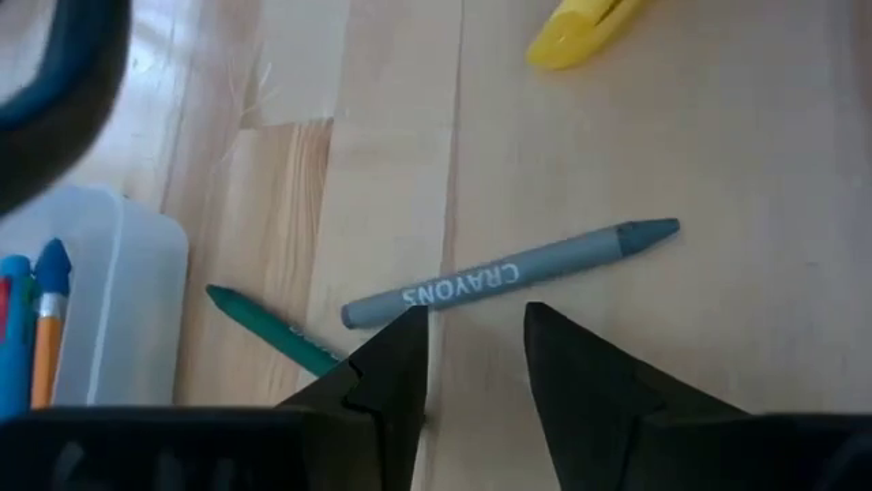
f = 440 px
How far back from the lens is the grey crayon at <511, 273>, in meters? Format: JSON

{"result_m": 0.111}

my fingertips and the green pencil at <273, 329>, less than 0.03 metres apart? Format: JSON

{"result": false}

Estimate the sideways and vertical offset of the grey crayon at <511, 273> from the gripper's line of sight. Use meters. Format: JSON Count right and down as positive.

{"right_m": 0.008, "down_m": -0.012}

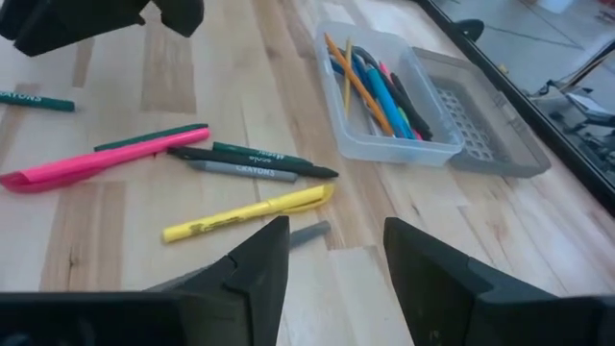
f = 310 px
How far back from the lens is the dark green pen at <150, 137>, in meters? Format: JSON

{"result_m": 0.247}

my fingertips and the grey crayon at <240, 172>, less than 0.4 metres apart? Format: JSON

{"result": true}

